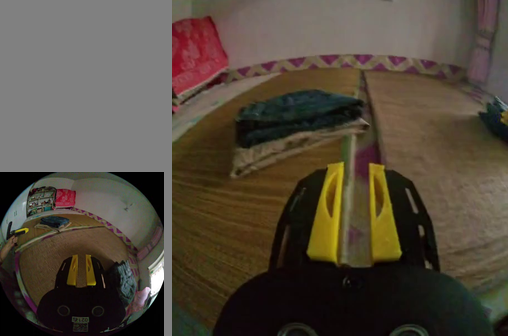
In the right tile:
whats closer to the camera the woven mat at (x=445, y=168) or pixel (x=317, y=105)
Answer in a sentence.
Of the two, the woven mat at (x=445, y=168) and pixel (x=317, y=105), the one nearest the camera is the woven mat at (x=445, y=168).
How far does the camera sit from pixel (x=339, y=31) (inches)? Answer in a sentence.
The distance from the camera to pixel (x=339, y=31) is 59.3 in.
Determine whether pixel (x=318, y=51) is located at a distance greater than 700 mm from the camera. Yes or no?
Yes
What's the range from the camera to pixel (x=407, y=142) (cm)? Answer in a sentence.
Seen from the camera, pixel (x=407, y=142) lies at a depth of 52.4 cm.
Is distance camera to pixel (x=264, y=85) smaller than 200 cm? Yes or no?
Yes
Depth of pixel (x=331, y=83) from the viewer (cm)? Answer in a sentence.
From the lens, pixel (x=331, y=83) is about 113.5 cm away.
